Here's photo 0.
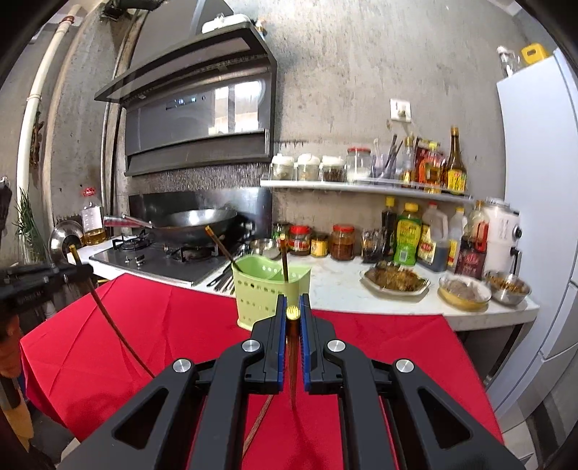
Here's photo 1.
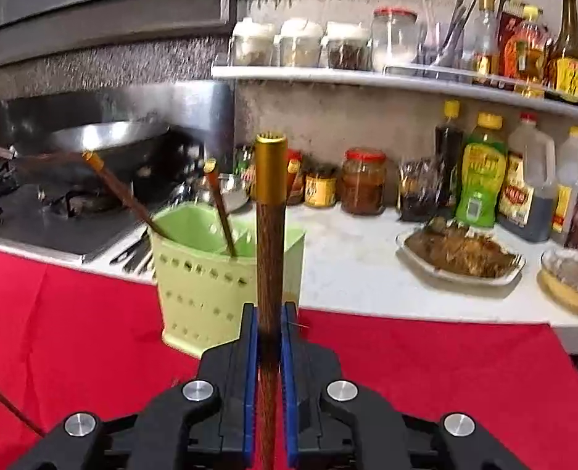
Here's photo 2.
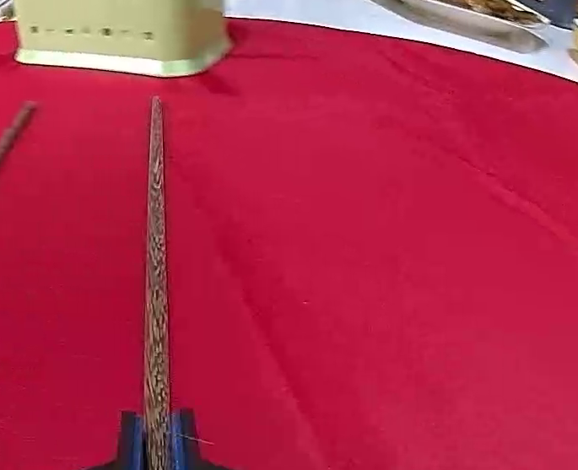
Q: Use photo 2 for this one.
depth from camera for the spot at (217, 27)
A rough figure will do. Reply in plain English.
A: From the lens, the spot at (217, 27) is about 32 centimetres away.
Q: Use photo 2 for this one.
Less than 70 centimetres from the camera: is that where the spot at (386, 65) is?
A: Yes
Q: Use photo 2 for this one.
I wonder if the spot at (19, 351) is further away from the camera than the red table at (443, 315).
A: No
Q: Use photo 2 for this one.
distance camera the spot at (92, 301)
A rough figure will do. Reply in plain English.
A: The spot at (92, 301) appears at a camera distance of 16 centimetres.
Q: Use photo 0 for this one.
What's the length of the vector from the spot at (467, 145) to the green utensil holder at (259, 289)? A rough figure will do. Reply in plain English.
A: distance from the spot at (467, 145) to the green utensil holder at (259, 289) is roughly 99 centimetres
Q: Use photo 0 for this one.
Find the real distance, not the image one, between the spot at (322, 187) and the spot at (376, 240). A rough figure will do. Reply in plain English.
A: The vector from the spot at (322, 187) to the spot at (376, 240) has a length of 29 centimetres.
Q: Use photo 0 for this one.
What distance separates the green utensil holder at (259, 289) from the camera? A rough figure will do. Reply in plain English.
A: The estimated depth of the green utensil holder at (259, 289) from the camera is 39 centimetres.
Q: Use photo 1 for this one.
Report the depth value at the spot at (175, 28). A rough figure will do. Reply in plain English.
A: Along the camera's viewing axis, the spot at (175, 28) is 73 centimetres out.
